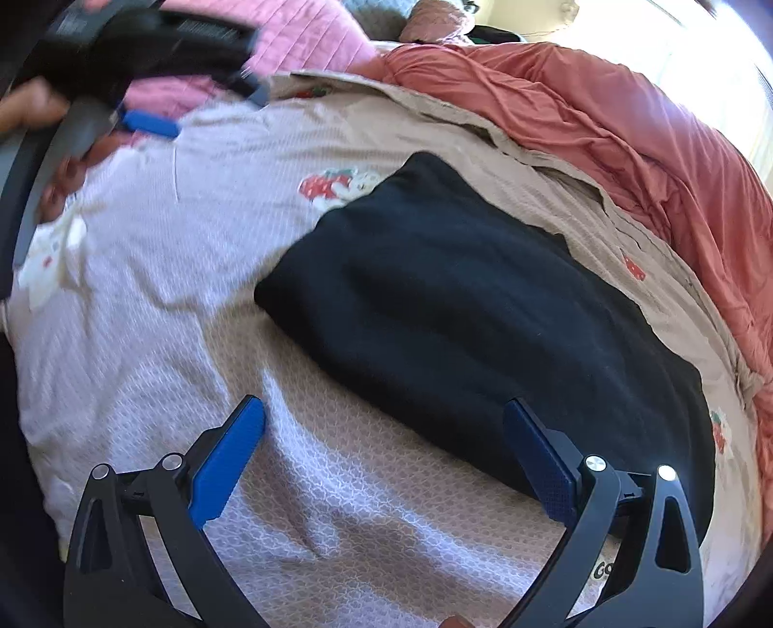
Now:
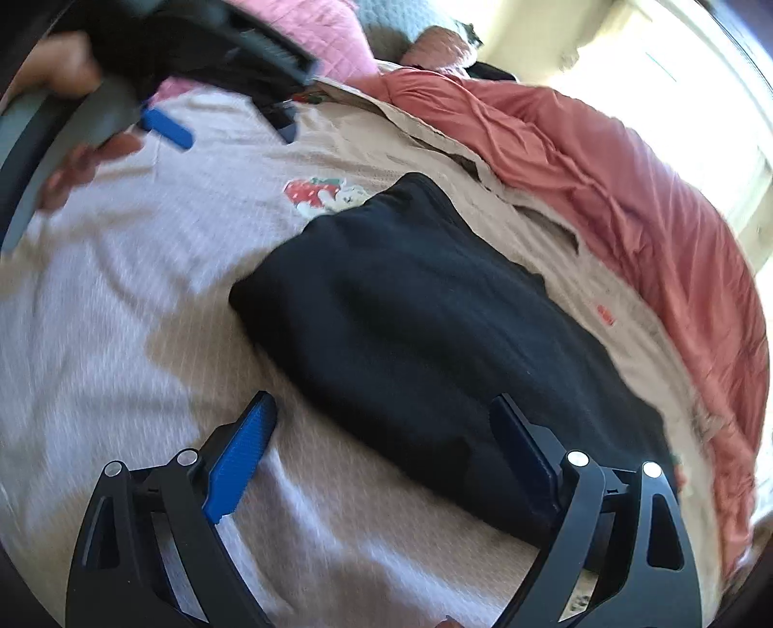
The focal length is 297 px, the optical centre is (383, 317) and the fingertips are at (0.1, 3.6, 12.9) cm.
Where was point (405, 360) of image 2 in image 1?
[413, 332]
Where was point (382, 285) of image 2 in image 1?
[390, 266]
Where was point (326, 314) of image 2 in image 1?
[340, 299]
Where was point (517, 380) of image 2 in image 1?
[526, 342]
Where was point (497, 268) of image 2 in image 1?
[509, 234]
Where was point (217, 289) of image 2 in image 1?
[245, 290]
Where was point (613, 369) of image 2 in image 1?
[645, 325]
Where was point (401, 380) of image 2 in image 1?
[410, 351]
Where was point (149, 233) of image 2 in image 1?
[180, 250]
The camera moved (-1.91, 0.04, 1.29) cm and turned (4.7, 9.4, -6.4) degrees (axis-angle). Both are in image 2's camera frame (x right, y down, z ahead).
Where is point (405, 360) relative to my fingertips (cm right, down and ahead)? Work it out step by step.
Match in image 1: (413, 332)
Lens distortion: small
Corrected for the turn = (413, 332) rotated by (-4.7, -9.4, 6.4) degrees = (361, 357)
Parallax in x = 361 − 405 = -44 px
Pixels from centre = 361 − 383 = -22 px
Depth = (focal length × move right − pixels from centre × move ahead) ÷ parallax = (297 × (-1.91) − (-22) × 1.29) ÷ (-44) = (-567.27 − (-28.38)) ÷ (-44) = -538.89 ÷ (-44) = 12.2 cm
Right of the camera = (x − centre x) × depth ÷ focal length = (405 − 383) × 12.2 ÷ 297 = 0.9 cm
Down from the camera = (y − centre y) × depth ÷ focal length = (360 − 317) × 12.2 ÷ 297 = 1.8 cm
From the fingertips = (right, down, depth) − fingertips = (0.9, 1.8, 12.2) − (0.1, 3.6, 12.9) = (0.8, -1.8, -0.7) cm
Between the fingers? no
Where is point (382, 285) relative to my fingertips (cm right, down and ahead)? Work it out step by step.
Match in image 1: (390, 266)
Lens distortion: small
Corrected for the turn = (390, 266) rotated by (-4.7, -9.4, 6.4) degrees = (346, 289)
Parallax in x = 346 − 382 = -36 px
Pixels from centre = 346 − 383 = -37 px
Depth = (focal length × move right − pixels from centre × move ahead) ÷ parallax = (297 × (-1.91) − (-37) × 1.29) ÷ (-36) = (-567.27 − (-47.73)) ÷ (-36) = -519.54 ÷ (-36) = 14.4 cm
Right of the camera = (x − centre x) × depth ÷ focal length = (382 − 383) × 14.4 ÷ 297 = 0.0 cm
Down from the camera = (y − centre y) × depth ÷ focal length = (285 − 317) × 14.4 ÷ 297 = -1.6 cm
From the fingertips = (right, down, depth) − fingertips = (0.0, -1.6, 14.4) − (0.1, 3.6, 12.9) = (-0.1, -5.2, 1.5) cm
Between the fingers? no
